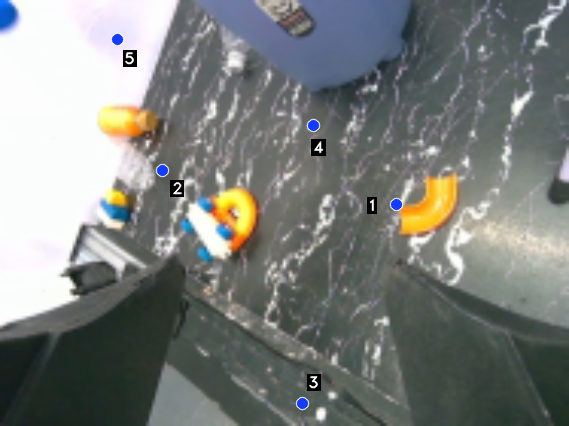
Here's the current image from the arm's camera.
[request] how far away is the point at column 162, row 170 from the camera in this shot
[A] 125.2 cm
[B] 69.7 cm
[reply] B
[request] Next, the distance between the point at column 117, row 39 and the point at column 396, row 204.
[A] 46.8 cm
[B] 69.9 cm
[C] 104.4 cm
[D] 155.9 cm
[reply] B
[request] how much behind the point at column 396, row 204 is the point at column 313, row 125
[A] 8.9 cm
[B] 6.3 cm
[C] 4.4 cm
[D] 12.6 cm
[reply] A
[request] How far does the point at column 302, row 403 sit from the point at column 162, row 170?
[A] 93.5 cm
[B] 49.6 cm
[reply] B
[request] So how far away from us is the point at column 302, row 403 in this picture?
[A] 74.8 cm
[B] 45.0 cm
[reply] B
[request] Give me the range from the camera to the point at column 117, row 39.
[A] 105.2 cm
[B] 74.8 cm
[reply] B
